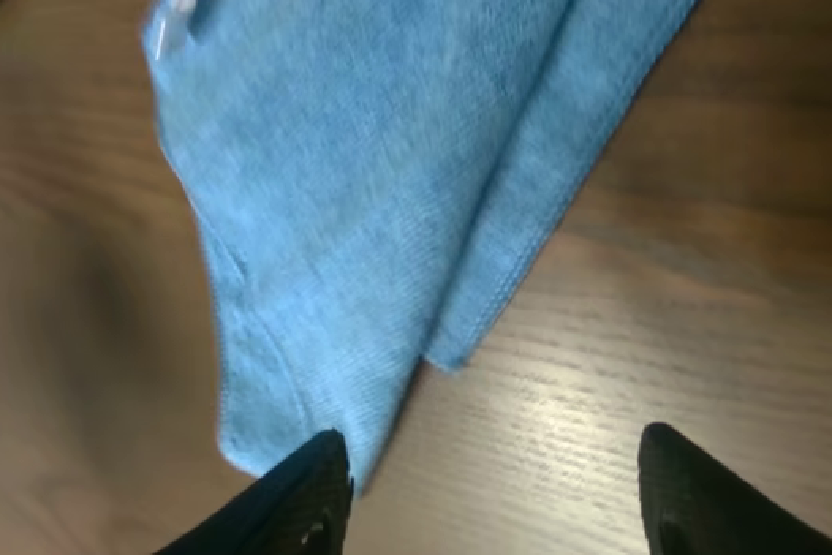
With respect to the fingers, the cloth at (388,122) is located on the left.
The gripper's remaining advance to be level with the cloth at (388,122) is 0.087 m.
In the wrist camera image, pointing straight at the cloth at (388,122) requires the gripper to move up.
